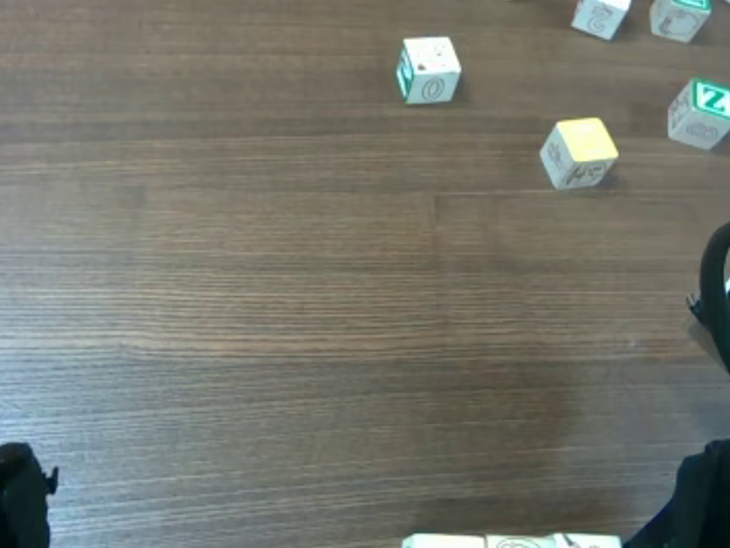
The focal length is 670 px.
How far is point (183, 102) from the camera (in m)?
0.404
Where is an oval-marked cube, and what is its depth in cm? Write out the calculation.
Position in the image: (704, 108)
Edge pixels: (694, 146), (712, 82)
Apparent span = sqrt((712 - 694)**2 + (146 - 82)**2) = 66 px
Real span ~ 4.2 cm
Distance = focal length * real span / apparent span = 670 * 4.2 / 66 = 42.6 cm
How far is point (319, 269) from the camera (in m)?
0.360
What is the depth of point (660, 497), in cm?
32.5
